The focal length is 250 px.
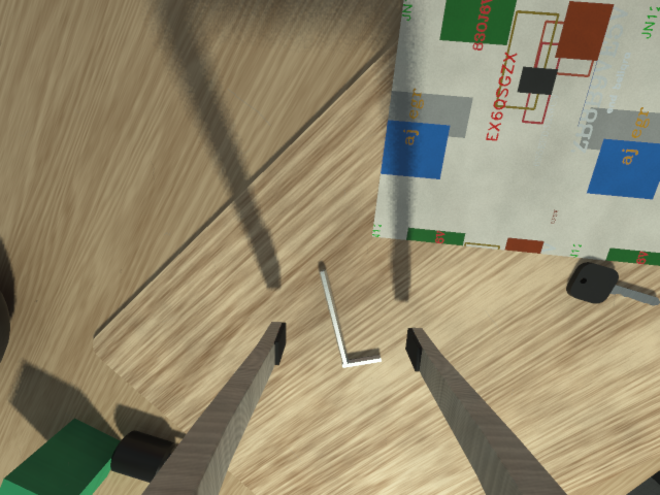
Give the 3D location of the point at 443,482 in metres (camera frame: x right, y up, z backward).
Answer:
(0.092, -0.190, -0.206)

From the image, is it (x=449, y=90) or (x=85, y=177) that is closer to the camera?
(x=449, y=90)

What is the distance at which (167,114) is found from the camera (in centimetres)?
15.6

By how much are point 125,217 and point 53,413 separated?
0.632 ft

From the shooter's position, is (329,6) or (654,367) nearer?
(329,6)

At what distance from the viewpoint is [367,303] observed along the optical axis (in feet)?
0.572

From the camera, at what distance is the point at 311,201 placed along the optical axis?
16.1 cm

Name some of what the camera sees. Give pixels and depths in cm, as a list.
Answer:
- hex key (338, 330): 17.5 cm
- block (64, 464): 19.0 cm
- charger (140, 455): 19.6 cm

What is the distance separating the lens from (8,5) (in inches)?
5.81

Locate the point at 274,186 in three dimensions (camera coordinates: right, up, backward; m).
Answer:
(-0.035, 0.039, -0.160)

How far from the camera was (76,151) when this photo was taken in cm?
16.4

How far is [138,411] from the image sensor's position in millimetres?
210

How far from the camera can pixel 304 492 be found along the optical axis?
21.7cm

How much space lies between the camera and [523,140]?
0.479 feet

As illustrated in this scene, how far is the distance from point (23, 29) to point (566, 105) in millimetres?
317

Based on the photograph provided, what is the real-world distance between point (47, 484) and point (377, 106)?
337mm

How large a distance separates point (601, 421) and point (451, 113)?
244 mm

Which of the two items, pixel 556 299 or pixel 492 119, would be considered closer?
pixel 492 119
